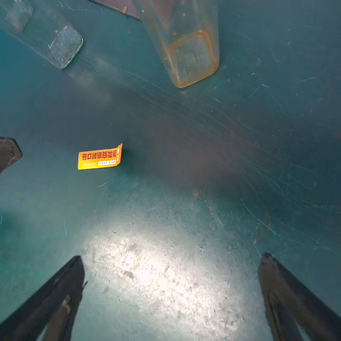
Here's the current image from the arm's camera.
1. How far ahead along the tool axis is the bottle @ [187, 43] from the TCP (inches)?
5.0 inches
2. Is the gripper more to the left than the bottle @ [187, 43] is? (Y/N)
Y
